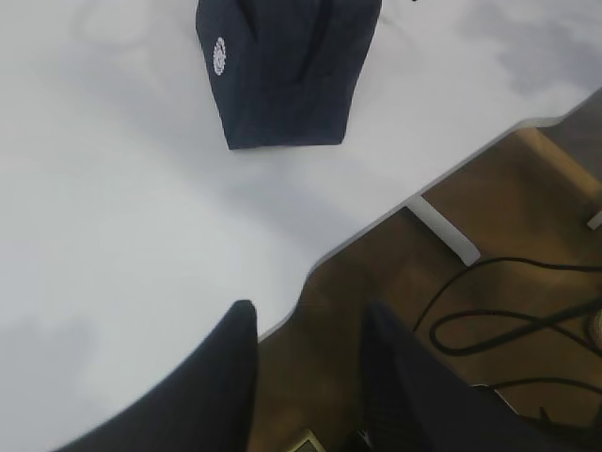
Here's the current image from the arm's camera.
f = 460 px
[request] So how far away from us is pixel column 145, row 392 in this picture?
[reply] 340 mm
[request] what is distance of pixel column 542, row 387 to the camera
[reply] 1075 mm
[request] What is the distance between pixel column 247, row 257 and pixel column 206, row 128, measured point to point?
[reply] 152 mm
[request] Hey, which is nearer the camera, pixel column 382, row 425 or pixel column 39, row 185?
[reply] pixel column 382, row 425
